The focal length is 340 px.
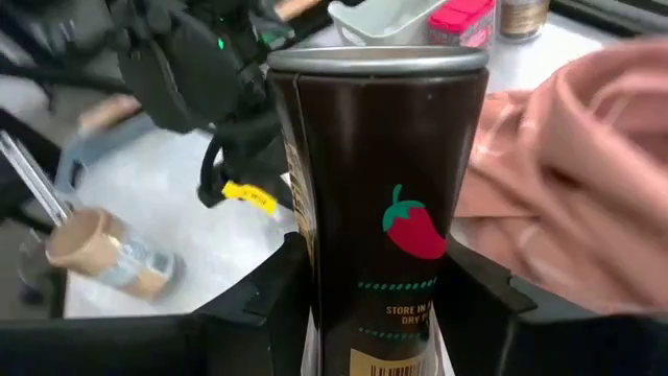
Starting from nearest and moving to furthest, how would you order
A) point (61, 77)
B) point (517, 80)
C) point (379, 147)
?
point (379, 147)
point (517, 80)
point (61, 77)

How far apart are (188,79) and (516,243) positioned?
0.261 m

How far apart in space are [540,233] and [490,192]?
0.154 ft

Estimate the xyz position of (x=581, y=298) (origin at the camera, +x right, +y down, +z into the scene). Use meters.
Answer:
(0.158, 0.072, 0.221)

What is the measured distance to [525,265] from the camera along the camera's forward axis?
26.3cm

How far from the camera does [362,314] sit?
0.079 m

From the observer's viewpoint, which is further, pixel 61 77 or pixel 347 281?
pixel 61 77

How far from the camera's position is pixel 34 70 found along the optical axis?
1.499 feet

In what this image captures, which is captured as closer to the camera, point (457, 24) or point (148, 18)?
point (148, 18)

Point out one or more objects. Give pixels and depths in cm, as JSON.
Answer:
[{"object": "dark spice jar", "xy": [381, 209], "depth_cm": 6.7}]

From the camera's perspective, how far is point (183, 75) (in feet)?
0.654

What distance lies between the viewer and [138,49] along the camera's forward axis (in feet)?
0.617

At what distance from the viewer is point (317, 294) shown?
0.085 m

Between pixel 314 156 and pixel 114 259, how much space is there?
0.324 m

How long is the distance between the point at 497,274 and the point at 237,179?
0.855 feet

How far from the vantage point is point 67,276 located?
1.443ft

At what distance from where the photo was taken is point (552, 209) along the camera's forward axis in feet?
0.764

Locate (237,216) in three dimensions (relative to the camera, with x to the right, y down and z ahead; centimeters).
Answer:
(-12.6, 3.3, 41.0)
